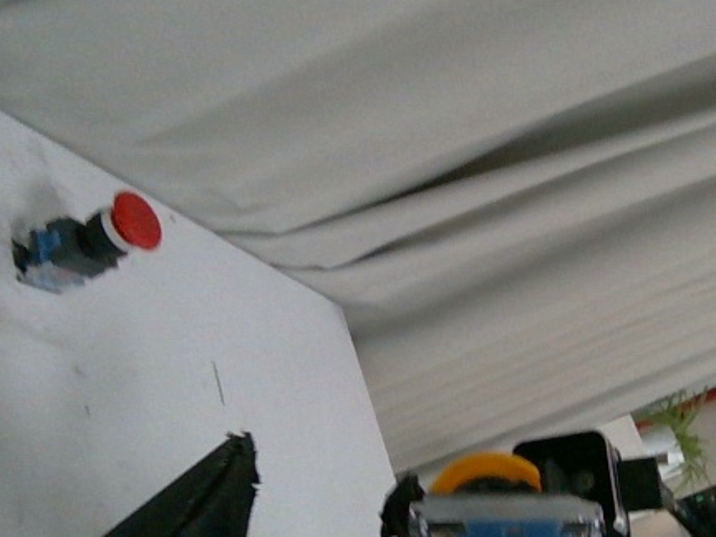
> Tell me which way, left or right, the TCP should go for the red-capped button at <136, 222>.
left
> How far to go forward till I'm level with the red-capped button at <136, 222> (millimetres)? A rough figure will do.
282 millimeters
